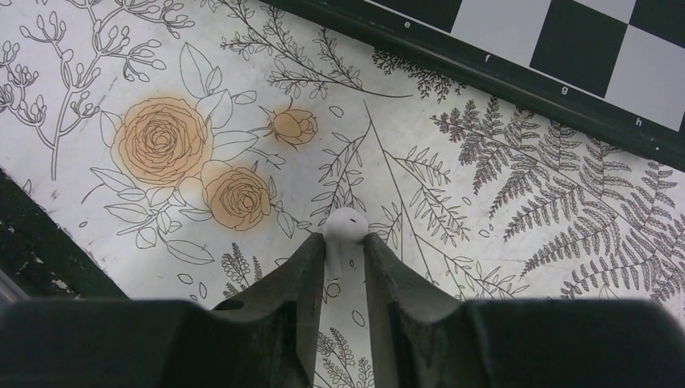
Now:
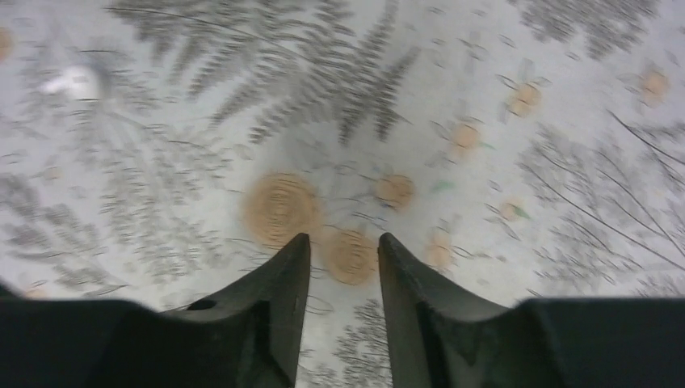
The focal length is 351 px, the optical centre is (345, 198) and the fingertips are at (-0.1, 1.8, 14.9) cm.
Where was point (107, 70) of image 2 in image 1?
[421, 187]
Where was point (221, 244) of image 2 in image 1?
out of view
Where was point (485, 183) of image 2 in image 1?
out of view
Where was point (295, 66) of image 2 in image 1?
[615, 226]
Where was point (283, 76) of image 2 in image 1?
[602, 233]
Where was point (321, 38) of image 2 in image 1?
[644, 203]
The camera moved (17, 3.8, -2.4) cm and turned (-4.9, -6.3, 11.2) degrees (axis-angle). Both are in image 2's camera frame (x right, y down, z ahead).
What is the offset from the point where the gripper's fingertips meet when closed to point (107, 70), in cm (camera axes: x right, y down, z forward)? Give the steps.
In image 1: (421, 187)
Lens distortion: small
Without the rotation = (421, 187) rotated by (4.9, 6.3, -11.2) degrees = (456, 137)
Shift in x = 456 - 107 = 349 px
Pixels from centre = 456 - 345 = 111 px
Depth = (focal length * move right - pixels from centre * move ahead) / shift = (351 * 17 - 111 * (-2.4)) / 349 = (5967 - (-266.4)) / 349 = 6233.4 / 349 = 17.9 cm
Right of the camera ~ -12.3 cm
Down from the camera ~ -6.6 cm
From the fingertips = (right, down, depth) - fingertips = (-12.3, -6.6, 17.9) - (-0.1, 1.8, 14.9) = (-12.2, -8.4, 3.0) cm
Is that point where the fingertips would close? no
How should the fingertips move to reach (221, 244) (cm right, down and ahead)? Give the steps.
In image 1: out of view, so can't triangulate
Depth by eye ~ 17.7 cm
Right of the camera = (x - centre x) * depth / focal length = (221 - 345) * 17.7 / 351 = -6.3 cm
Down from the camera = (y - centre y) * depth / focal length = (244 - 198) * 17.7 / 351 = 2.3 cm
From the fingertips = (right, down, depth) - fingertips = (-6.3, 2.3, 17.7) - (-0.1, 1.8, 14.9) = (-6.2, 0.5, 2.8) cm
Is that point where the fingertips would close? no
